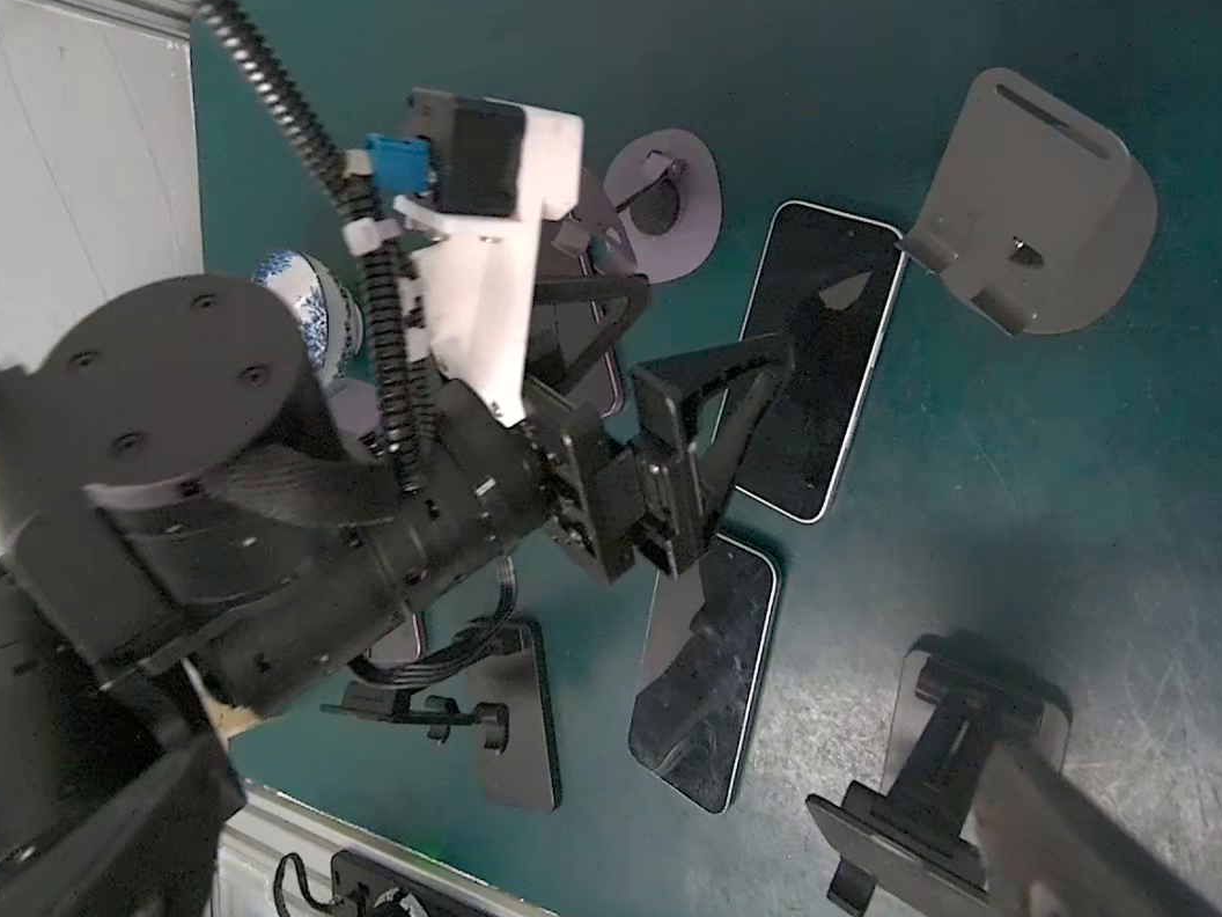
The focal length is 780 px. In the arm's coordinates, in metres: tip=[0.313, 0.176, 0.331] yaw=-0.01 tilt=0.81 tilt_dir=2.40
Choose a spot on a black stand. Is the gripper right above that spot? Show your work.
Black stand: pixel (972, 701)
Spot straight below the gripper: (1043, 501)
Offset right in the image ~ -0.024 m
Offset up in the image ~ -0.080 m
Image right, in the arm's axes = (cos(yaw), sin(yaw)) = (cos(-0.01), sin(-0.01)) = (1.000, -0.010)
Image up, in the arm's axes = (-sin(yaw), cos(yaw)) = (0.010, 1.000)
Move = offset right * image right + offset up * image up = -0.024 * (1.000, -0.010) + (-0.080) * (0.010, 1.000) = (-0.025, -0.080) m
Goal = tip + move = (0.313, 0.176) + (-0.025, -0.080) = (0.288, 0.096) m
Distance to move = sqrt((-0.025)**2 + (-0.080)**2) = 0.084 m
Lined up (within 0.02 m)? 0.084 >= 0.02, so no
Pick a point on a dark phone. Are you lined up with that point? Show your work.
Dark phone: pixel (711, 628)
Spot straight below the gripper: (1043, 501)
Offset right in the image ~ -0.164 m
Offset up in the image ~ -0.081 m
Image right, in the arm's axes = (cos(yaw), sin(yaw)) = (cos(-0.01), sin(-0.01)) = (1.000, -0.010)
Image up, in the arm's axes = (-sin(yaw), cos(yaw)) = (0.010, 1.000)
Move = offset right * image right + offset up * image up = -0.164 * (1.000, -0.010) + (-0.081) * (0.010, 1.000) = (-0.165, -0.079) m
Goal = tip + move = (0.313, 0.176) + (-0.165, -0.079) = (0.148, 0.097) m
Distance to move = sqrt((-0.165)**2 + (-0.079)**2) = 0.183 m
Lined up (within 0.02 m)? 0.183 >= 0.02, so no
